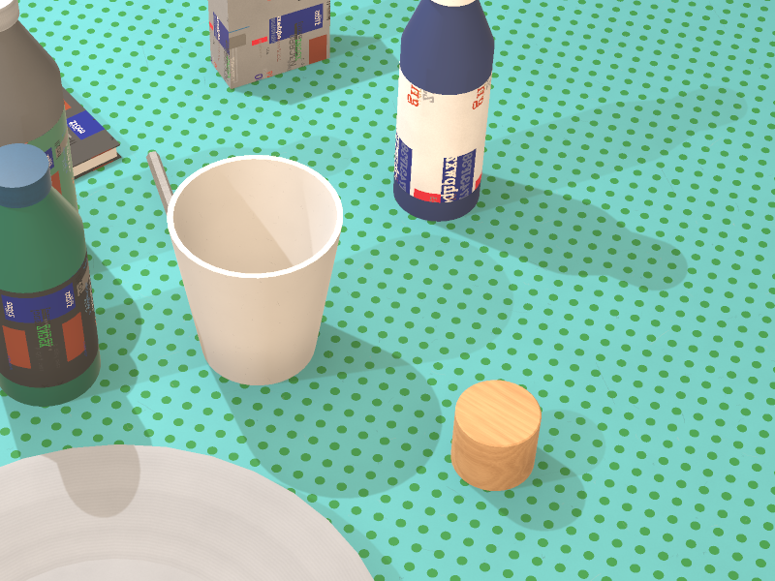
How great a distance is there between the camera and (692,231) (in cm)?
99.6

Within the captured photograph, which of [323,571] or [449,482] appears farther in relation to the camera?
[449,482]

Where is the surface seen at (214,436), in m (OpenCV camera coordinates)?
(-0.087, 0.073, 0.883)

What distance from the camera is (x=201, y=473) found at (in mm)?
845

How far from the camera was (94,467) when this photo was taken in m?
0.845

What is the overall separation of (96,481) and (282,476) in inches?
3.59

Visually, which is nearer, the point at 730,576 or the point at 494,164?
the point at 730,576

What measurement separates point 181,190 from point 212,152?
162 mm

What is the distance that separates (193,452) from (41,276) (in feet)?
0.369

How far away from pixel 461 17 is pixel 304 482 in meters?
0.251

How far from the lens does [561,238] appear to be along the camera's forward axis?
0.988 meters

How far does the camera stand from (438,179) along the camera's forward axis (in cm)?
97.0

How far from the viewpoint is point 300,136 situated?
1.040 meters

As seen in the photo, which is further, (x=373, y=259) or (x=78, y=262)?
(x=373, y=259)

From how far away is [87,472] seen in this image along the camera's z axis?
33.23 inches

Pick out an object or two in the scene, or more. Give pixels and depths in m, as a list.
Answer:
- cup (257, 237): 0.917 m

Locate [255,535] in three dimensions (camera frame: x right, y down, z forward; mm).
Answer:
(-62, 116, 827)

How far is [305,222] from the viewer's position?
2.952ft
